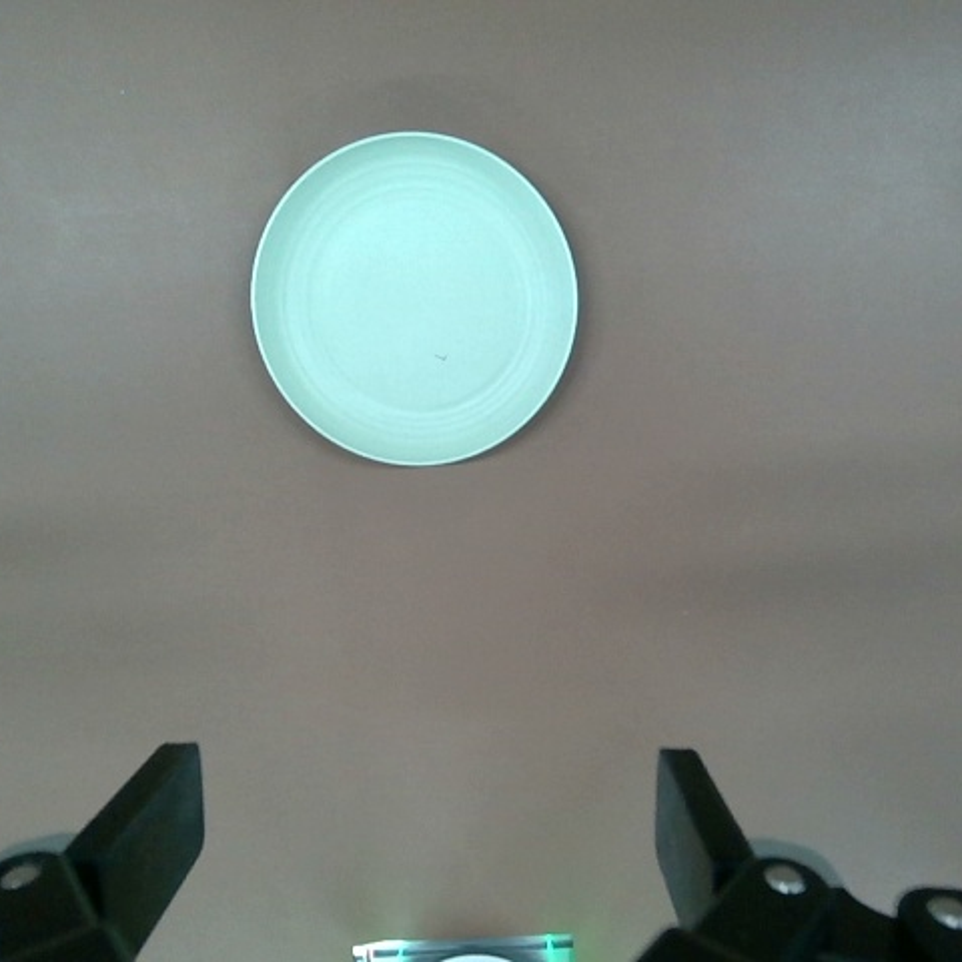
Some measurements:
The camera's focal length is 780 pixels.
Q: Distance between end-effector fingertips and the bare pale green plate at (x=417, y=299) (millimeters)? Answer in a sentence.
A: The straight-line distance between the gripper tips and the bare pale green plate at (x=417, y=299) is 439 mm.
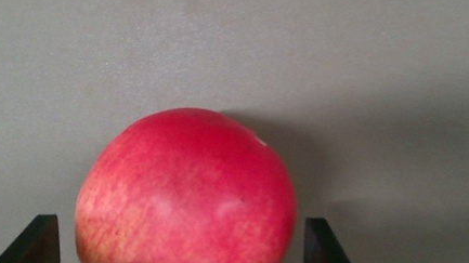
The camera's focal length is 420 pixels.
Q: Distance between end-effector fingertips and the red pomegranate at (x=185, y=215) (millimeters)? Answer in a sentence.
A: The straight-line distance between the gripper tips and the red pomegranate at (x=185, y=215) is 47 mm.
